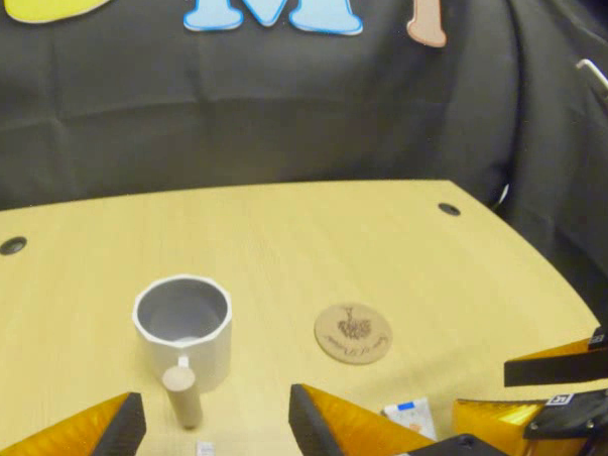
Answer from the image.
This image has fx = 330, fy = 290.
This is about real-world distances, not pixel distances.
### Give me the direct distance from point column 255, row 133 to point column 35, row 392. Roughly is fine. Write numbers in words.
five hundred ninety-one millimetres

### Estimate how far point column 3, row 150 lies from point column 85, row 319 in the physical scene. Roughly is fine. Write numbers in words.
four hundred fifty millimetres

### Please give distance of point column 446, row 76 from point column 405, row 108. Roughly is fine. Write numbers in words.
one hundred forty-nine millimetres

